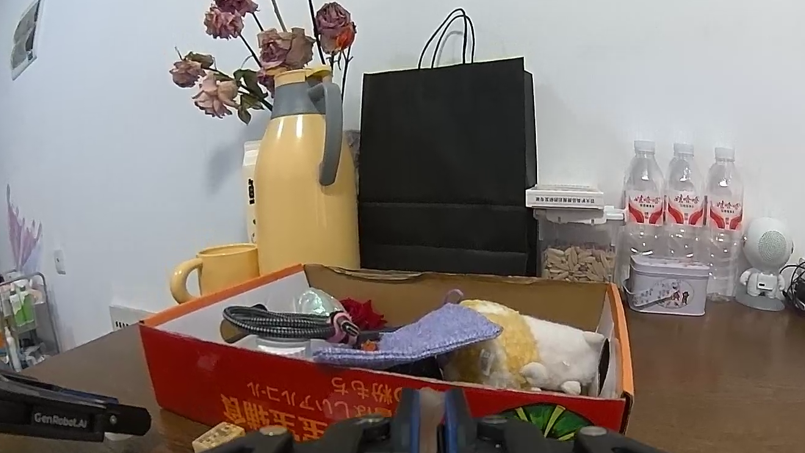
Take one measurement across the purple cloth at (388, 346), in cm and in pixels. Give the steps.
Physical span ~ 8.6 cm
Edge pixels: (331, 365), (484, 317)
Apparent span = sqrt((484 - 331)**2 + (365 - 317)**2) = 160 px
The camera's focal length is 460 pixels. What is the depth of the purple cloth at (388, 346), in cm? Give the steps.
Depth = focal length * physical span / apparent span = 460 * 8.6 / 160 = 24.7 cm
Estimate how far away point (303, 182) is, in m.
0.533
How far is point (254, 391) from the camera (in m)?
0.255
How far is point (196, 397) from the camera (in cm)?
28.2
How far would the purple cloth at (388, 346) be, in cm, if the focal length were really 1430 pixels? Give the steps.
Depth = focal length * physical span / apparent span = 1430 * 8.6 / 160 = 76.9 cm
